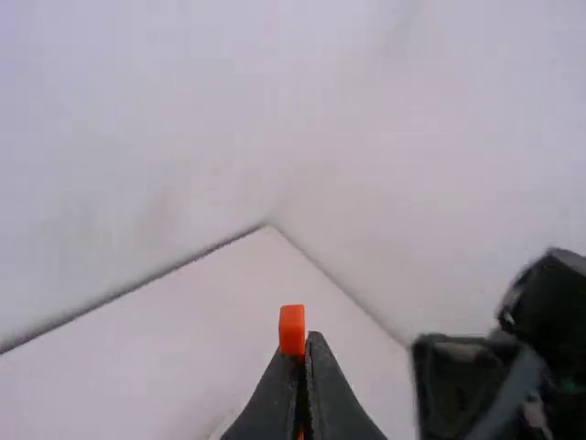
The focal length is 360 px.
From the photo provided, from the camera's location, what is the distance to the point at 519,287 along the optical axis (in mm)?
270

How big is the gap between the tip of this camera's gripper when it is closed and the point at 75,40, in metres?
0.289

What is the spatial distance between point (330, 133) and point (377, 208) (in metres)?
0.233

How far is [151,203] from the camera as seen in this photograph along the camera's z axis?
0.489 m

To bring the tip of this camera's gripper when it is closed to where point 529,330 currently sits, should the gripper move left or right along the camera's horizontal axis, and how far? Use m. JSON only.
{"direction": "right", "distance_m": 0.165}

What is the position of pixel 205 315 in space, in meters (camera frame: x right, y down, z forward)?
(-0.174, 0.168, 0.651)

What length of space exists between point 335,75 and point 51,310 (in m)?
0.623

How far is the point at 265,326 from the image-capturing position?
72.5 cm

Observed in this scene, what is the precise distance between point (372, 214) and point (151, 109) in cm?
67.6

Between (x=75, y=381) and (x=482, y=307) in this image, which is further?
(x=482, y=307)

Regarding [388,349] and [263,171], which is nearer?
[263,171]

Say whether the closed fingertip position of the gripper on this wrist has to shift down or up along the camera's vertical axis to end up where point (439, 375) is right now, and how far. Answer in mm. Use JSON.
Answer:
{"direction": "down", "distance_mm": 51}

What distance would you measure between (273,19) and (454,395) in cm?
43.6

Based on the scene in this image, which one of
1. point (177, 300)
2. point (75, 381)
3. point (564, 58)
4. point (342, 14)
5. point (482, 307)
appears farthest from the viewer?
point (482, 307)

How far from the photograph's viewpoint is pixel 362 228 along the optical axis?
964 millimetres

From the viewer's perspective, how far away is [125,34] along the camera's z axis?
0.290 meters

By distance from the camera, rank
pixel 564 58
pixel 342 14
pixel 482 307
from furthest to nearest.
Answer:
pixel 482 307 > pixel 564 58 > pixel 342 14

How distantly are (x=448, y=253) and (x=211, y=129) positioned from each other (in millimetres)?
667

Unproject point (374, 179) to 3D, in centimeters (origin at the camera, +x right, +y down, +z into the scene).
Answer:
(18.8, -11.4, 92.2)

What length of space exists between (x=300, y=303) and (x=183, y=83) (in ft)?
1.968

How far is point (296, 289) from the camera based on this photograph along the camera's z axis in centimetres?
89.4

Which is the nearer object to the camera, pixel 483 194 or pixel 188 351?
pixel 188 351

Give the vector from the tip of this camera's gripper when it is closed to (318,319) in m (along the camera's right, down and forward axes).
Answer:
(0.041, 0.194, 0.758)

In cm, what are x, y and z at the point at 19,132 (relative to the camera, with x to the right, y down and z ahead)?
(-21.5, -7.0, 27.1)

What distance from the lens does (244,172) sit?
680 mm

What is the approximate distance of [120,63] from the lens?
304 mm

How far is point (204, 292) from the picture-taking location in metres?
0.695
